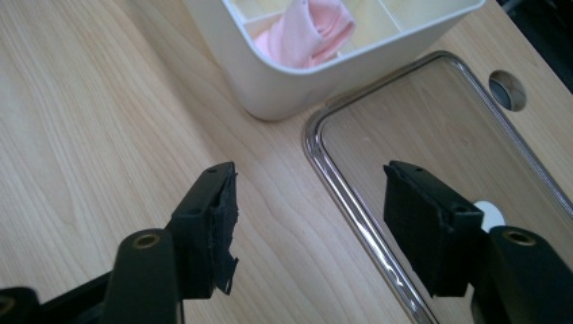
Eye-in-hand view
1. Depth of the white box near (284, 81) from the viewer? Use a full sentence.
Seen from the camera, the white box near (284, 81) lies at a depth of 160 millimeters.
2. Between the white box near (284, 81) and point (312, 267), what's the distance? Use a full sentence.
The straight-line distance between the white box near (284, 81) and point (312, 267) is 126 millimeters.
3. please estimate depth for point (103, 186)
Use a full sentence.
Point (103, 186) has a depth from the camera of 183 millimeters.
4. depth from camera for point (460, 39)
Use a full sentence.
Point (460, 39) is at a depth of 313 millimeters.
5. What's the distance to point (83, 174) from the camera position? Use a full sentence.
In this image, the depth of point (83, 174) is roughly 182 millimeters.
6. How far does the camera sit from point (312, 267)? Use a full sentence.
Point (312, 267) appears at a camera distance of 202 millimeters.
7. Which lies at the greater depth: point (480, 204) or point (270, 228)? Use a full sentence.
Between point (480, 204) and point (270, 228), the greater distance from the camera belongs to point (480, 204).
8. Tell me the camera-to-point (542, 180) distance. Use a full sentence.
Seen from the camera, point (542, 180) lies at a depth of 280 millimeters.
